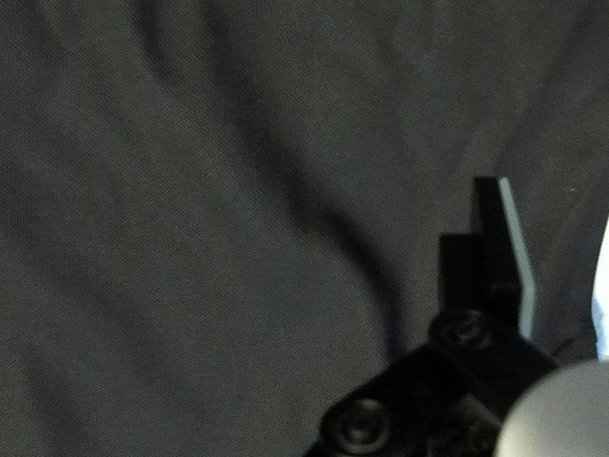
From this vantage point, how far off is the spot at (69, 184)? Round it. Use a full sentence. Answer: From the viewpoint of this photo, the spot at (69, 184) is 23 centimeters away.
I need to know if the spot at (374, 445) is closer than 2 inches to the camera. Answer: No
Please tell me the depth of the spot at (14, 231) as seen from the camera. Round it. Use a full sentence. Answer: The spot at (14, 231) has a depth from the camera of 24 centimeters.
